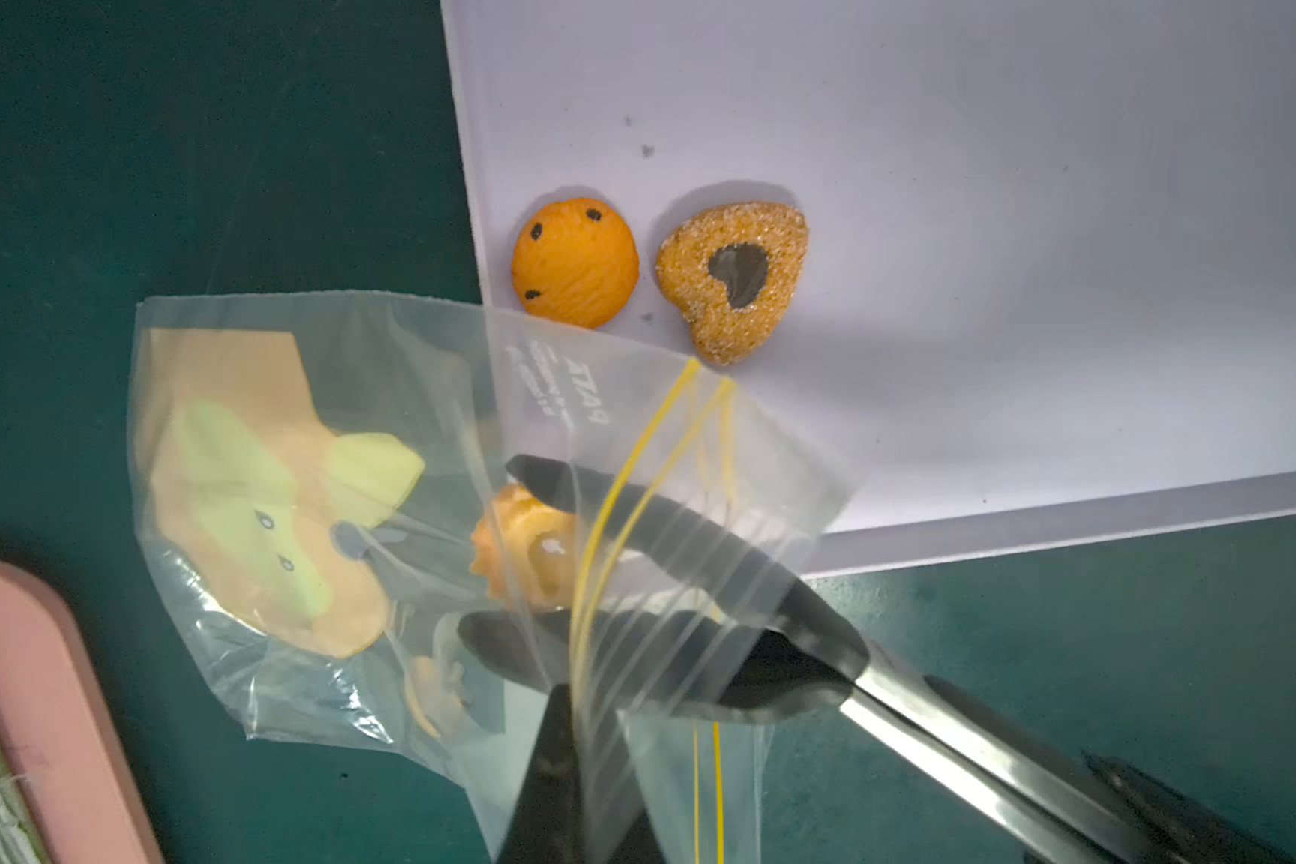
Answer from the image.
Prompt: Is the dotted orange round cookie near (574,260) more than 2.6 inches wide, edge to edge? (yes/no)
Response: no

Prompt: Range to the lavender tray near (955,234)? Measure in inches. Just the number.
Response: 7.1

